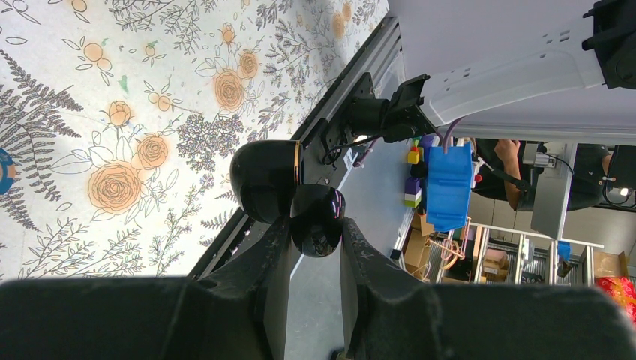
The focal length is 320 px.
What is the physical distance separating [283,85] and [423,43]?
0.483 m

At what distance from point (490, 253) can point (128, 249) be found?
430.9 centimetres

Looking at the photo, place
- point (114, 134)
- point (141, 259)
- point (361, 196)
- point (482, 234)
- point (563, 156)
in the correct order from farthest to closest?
point (482, 234), point (563, 156), point (361, 196), point (141, 259), point (114, 134)

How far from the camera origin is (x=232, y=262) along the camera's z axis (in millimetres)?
91

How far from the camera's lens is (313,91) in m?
0.468

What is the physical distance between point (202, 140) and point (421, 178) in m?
0.743

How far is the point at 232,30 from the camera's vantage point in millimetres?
329

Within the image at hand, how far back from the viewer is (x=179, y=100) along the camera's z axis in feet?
0.939

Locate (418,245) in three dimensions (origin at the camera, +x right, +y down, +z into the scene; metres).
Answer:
(1.124, 0.704, 3.644)

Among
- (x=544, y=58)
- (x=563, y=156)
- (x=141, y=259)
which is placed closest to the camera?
(x=141, y=259)

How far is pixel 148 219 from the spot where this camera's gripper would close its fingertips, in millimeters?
192

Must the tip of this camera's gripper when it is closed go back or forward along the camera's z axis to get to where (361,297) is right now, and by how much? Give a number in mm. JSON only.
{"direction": "back", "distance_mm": 80}

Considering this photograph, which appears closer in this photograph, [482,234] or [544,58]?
[544,58]

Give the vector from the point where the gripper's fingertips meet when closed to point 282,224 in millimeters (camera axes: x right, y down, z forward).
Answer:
(-13, -2, -20)

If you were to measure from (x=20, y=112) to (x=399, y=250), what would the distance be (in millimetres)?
906

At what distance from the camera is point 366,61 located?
0.602 metres

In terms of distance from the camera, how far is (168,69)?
0.274 m

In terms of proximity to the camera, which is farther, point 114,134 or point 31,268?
point 114,134

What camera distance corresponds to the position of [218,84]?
32.2 cm

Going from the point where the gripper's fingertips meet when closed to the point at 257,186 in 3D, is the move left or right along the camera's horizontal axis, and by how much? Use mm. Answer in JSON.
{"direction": "left", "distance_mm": 26}

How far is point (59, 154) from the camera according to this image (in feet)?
0.704

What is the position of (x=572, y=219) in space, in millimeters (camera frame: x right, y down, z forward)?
(2963, 421, 3733)

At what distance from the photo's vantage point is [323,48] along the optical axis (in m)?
0.478

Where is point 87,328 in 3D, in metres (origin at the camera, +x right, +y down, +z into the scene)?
(-0.022, 0.014, 0.031)

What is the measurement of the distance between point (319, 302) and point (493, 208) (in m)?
3.949

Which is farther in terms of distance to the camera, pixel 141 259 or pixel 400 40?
pixel 400 40

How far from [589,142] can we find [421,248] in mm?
3059
